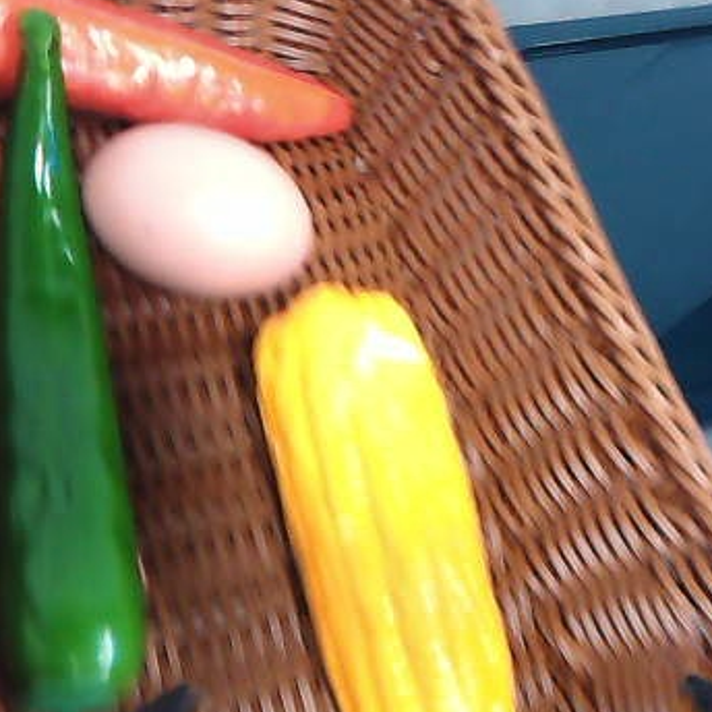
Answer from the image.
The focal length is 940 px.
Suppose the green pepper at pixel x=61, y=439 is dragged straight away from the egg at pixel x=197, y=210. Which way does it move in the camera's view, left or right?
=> left
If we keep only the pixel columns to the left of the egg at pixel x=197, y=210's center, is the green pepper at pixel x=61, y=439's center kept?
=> yes
